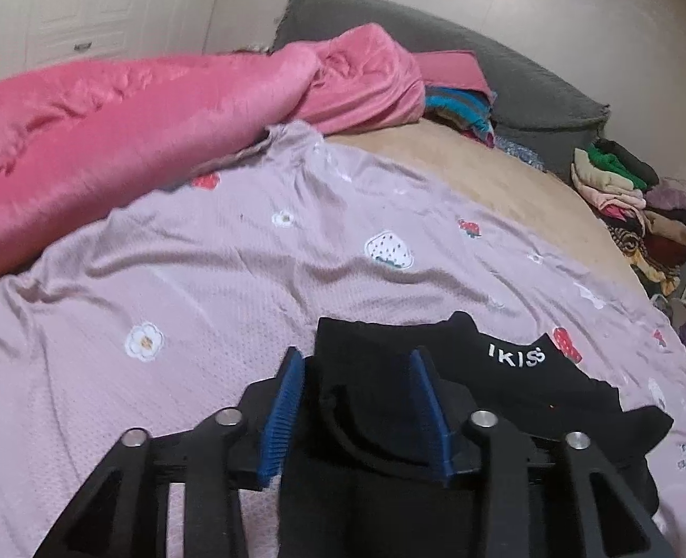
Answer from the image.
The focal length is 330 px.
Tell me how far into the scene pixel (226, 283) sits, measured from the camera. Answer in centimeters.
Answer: The camera is 29.1 centimeters from pixel (226, 283).
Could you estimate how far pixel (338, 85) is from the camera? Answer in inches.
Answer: Looks like 32.8 inches.
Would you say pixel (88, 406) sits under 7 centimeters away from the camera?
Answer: No.
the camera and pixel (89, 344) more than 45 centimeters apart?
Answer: No.
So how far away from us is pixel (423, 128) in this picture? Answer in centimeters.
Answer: 121.1 centimeters from the camera.
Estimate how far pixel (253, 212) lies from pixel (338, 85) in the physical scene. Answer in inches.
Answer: roughly 25.5 inches
